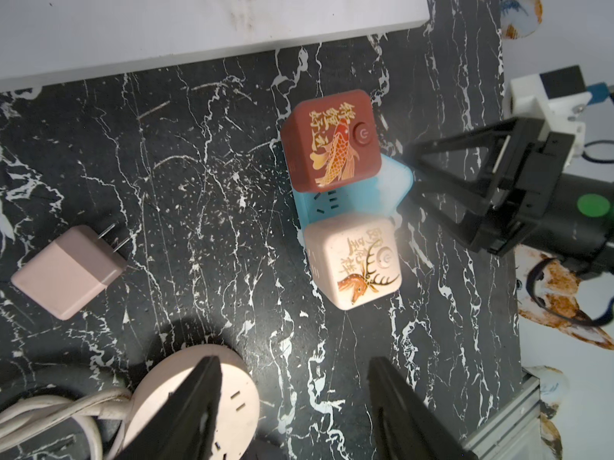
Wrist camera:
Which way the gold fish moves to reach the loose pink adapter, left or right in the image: left.
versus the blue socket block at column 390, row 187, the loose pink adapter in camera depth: closer
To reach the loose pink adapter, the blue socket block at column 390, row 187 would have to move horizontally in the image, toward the left.
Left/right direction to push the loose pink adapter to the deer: right.
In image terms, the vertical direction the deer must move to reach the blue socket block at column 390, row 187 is up.
